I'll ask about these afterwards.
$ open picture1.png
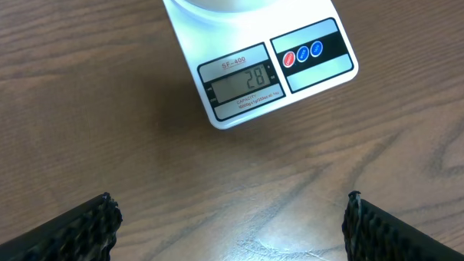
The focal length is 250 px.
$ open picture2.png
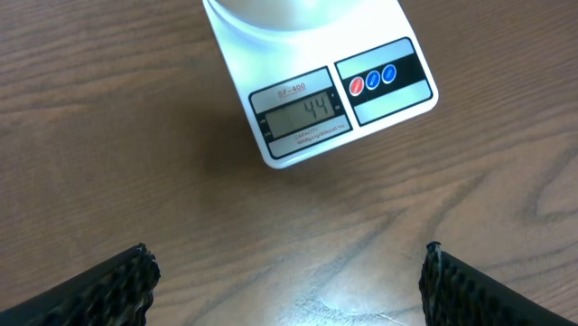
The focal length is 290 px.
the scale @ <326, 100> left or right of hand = Right
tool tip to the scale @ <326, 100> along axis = 157 millimeters
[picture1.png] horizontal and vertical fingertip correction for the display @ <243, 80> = Right by 11 millimeters; up by 9 millimeters
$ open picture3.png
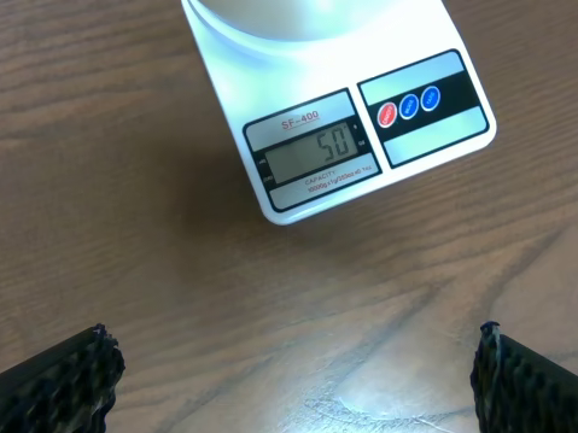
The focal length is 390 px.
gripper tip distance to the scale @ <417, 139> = 177 millimeters
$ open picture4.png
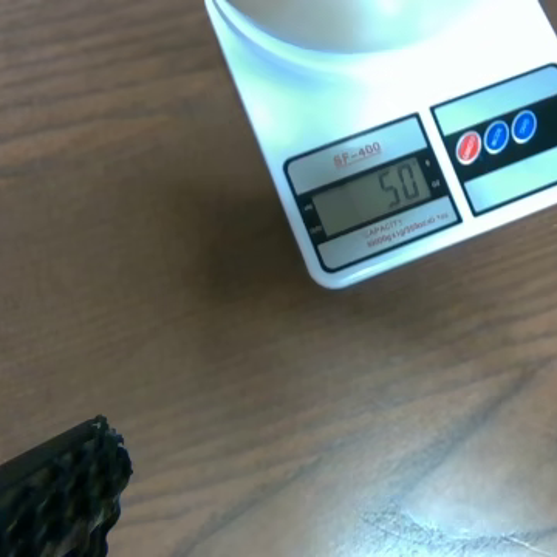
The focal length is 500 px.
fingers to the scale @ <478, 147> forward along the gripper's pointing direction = 167 millimeters
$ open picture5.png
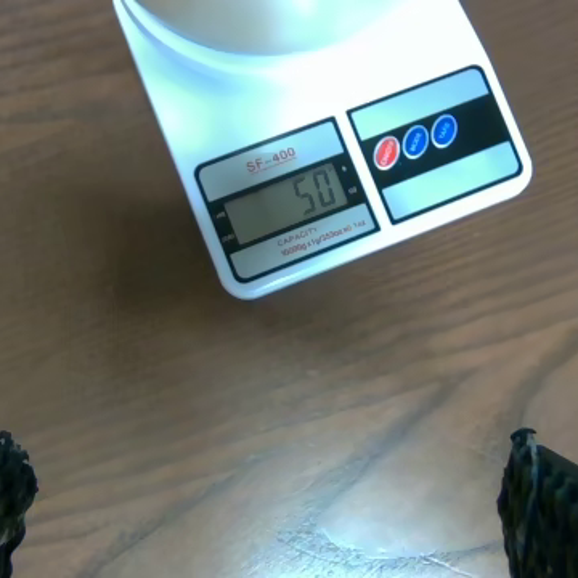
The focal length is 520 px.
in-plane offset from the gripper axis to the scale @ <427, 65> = Right by 74 millimeters; up by 60 millimeters
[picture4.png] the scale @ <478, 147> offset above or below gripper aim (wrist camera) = Up by 24 millimeters
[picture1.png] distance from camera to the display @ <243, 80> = 227 millimeters
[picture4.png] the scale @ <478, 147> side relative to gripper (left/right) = Right
